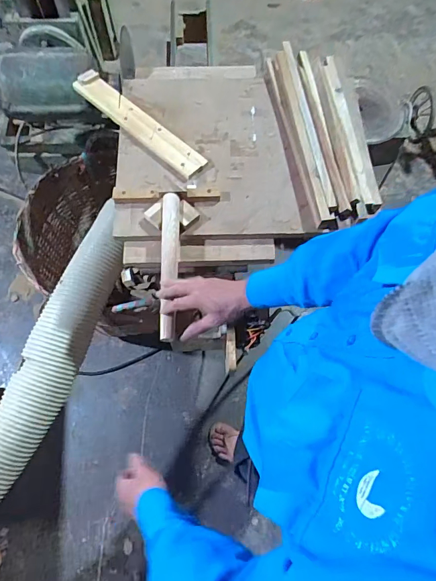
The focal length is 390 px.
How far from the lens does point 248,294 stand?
697 mm

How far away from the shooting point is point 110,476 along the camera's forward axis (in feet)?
4.901

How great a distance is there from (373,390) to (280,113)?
898mm

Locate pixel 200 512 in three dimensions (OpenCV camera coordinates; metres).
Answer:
(-0.061, 0.795, 1.393)

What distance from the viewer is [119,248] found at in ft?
3.672

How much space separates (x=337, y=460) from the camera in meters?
0.280

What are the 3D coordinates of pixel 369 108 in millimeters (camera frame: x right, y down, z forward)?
(586, -702, 1503)

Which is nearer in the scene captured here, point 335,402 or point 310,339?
point 335,402

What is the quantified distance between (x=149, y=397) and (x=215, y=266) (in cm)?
85.3

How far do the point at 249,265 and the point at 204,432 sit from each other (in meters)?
0.880

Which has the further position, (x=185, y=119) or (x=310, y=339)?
(x=185, y=119)

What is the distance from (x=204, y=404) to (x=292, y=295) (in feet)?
3.401

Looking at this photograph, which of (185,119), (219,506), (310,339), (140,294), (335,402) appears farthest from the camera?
(140,294)

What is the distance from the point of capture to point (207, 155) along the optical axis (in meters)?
0.958

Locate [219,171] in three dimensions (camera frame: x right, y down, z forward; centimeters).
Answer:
(0.4, -28.8, 94.4)

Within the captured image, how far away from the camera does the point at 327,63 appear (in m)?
1.093

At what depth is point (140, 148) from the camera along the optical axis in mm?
966

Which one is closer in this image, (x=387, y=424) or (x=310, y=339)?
(x=387, y=424)

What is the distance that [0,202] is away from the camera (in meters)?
1.958

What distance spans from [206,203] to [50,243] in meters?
0.857

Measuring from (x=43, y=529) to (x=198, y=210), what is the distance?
1.275 meters

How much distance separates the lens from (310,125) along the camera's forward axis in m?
0.962

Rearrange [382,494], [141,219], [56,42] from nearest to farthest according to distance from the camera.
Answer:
[382,494], [141,219], [56,42]
